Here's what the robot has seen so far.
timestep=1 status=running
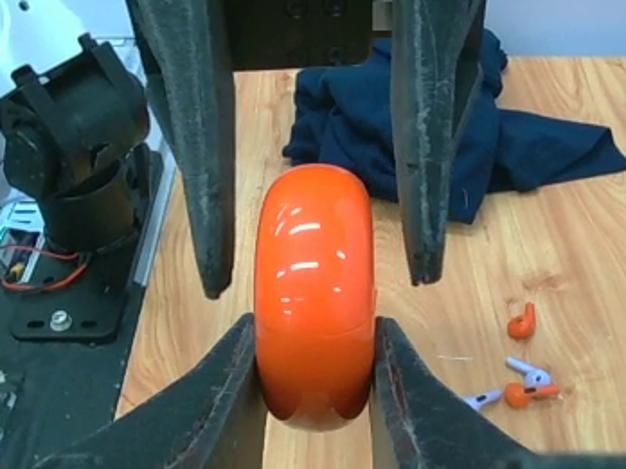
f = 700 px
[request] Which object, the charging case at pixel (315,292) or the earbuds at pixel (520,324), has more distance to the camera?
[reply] The earbuds
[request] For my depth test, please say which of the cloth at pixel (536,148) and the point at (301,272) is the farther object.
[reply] The cloth at pixel (536,148)
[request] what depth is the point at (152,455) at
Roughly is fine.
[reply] 8 centimeters
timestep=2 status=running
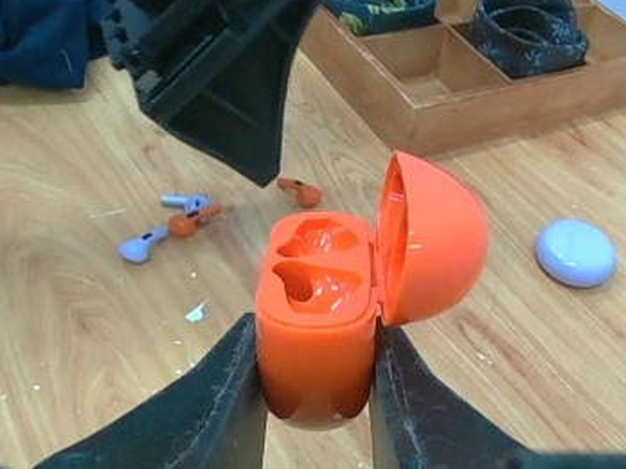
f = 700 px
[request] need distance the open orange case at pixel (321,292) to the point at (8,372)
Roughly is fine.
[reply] 27 centimeters
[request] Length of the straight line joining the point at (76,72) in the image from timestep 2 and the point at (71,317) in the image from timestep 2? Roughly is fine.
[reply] 20 centimeters
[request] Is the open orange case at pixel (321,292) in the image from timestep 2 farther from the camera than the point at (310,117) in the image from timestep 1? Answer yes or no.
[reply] No
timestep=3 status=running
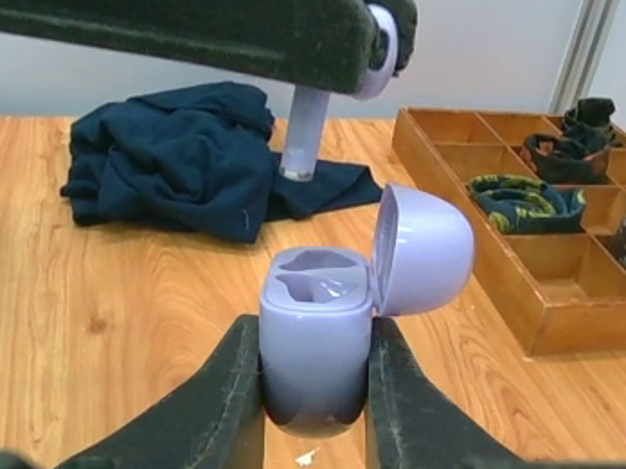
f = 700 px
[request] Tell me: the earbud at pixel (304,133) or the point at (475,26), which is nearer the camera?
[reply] The earbud at pixel (304,133)
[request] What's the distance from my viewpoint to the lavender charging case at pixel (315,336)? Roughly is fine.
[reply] 12 centimeters
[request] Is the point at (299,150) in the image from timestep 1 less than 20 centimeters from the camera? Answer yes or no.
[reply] No
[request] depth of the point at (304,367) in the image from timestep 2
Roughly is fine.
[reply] 11 centimeters
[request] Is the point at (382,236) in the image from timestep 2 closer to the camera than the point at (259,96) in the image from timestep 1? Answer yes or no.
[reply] Yes
